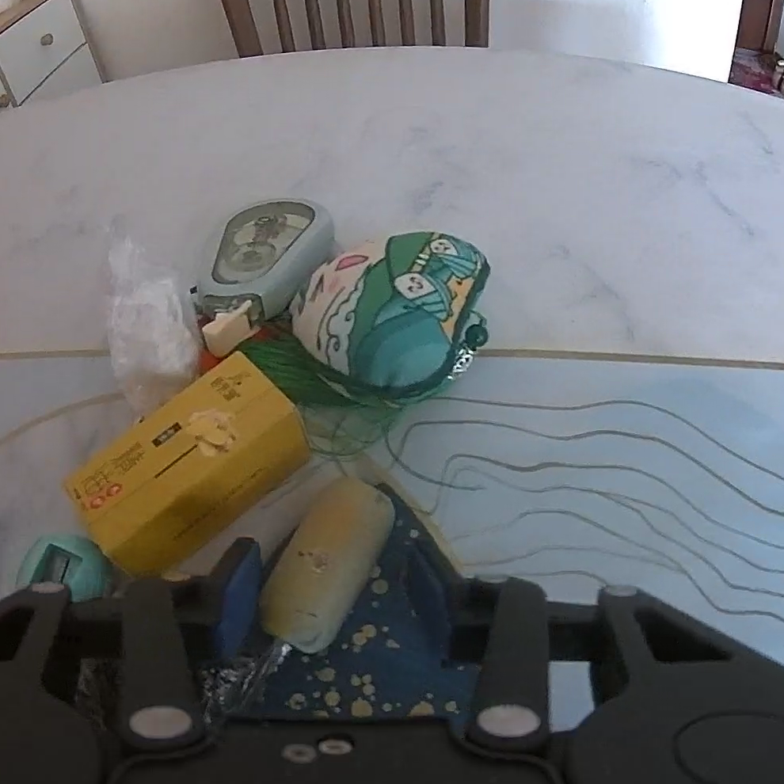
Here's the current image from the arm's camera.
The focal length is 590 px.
The estimated depth of the pale yellow roll seen at (330, 562) from the camera is 6.2 in.
Comparing the marble table seen at (588, 192) and the yellow box seen at (192, 473), the smaller distance from the camera belongs to the yellow box.
The estimated width of the pale yellow roll seen at (330, 562) is 1.0 in.
Seen from the camera, of the grey-green tape dispenser seen at (267, 256) and the green printed pouch seen at (397, 319) the further one is the grey-green tape dispenser.
